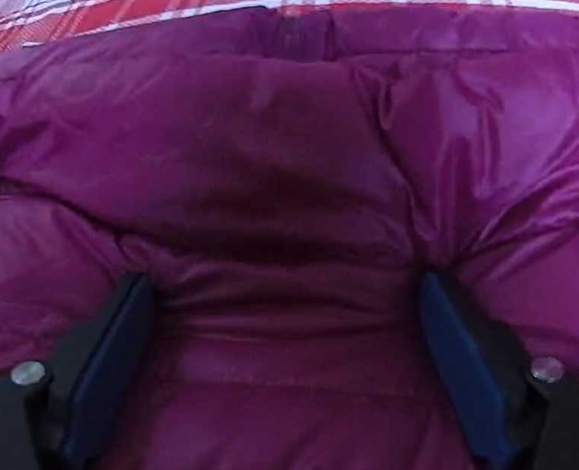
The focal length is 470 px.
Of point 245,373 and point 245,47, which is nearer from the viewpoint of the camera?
point 245,373

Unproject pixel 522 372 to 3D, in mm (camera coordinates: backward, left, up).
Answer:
(-76, -43, -27)

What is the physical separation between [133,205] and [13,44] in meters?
0.222

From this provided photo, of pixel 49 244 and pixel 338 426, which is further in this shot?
pixel 49 244

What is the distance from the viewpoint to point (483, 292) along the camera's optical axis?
0.371 feet

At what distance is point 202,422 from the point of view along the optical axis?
98 mm

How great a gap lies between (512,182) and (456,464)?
0.073 m

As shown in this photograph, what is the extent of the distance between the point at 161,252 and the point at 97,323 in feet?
0.116

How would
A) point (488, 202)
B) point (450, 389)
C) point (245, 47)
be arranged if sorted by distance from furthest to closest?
point (245, 47)
point (488, 202)
point (450, 389)

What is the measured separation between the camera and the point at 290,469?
0.296 feet

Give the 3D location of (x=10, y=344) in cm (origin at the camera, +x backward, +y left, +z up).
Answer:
(-11.1, 7.7, -3.4)

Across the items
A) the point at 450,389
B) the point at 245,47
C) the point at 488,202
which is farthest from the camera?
the point at 245,47

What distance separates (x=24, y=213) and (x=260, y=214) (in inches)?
2.89

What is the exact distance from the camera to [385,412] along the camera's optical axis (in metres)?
0.099

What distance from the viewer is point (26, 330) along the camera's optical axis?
11.4 centimetres

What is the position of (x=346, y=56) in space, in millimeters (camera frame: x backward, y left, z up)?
(-143, -19, 58)

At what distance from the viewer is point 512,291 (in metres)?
0.110

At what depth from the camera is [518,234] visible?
115mm

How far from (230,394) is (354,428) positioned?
0.095 ft

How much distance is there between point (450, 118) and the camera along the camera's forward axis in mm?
117

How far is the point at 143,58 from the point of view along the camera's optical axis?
135 millimetres

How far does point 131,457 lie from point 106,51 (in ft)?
0.416

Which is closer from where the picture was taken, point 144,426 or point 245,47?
point 144,426
